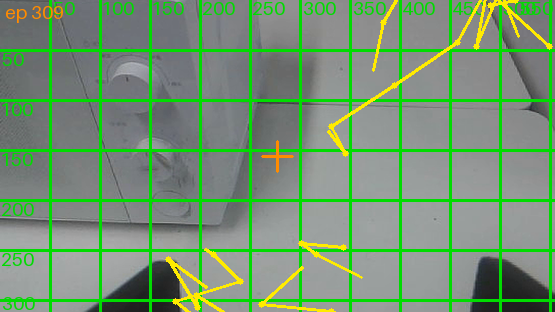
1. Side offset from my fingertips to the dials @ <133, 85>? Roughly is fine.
left: 14 centimetres
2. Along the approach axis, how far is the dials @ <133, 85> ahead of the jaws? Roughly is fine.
29 centimetres
